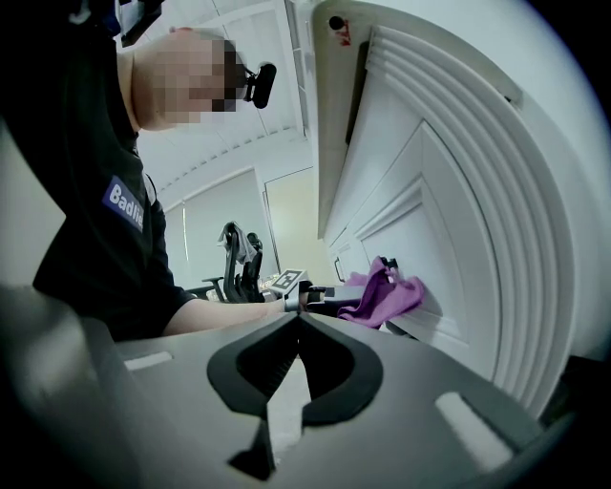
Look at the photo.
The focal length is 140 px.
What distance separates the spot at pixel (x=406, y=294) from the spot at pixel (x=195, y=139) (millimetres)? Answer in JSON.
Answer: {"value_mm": 3054}
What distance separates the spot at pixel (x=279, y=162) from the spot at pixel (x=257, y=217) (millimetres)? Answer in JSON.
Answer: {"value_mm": 996}
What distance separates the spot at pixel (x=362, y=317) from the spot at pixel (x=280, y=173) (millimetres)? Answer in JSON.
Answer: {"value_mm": 2433}
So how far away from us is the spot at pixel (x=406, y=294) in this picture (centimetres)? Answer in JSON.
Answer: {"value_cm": 15.9}
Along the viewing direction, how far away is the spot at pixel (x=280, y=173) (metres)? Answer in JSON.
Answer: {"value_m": 2.213}
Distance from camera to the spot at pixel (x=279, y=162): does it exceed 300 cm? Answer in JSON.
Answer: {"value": false}
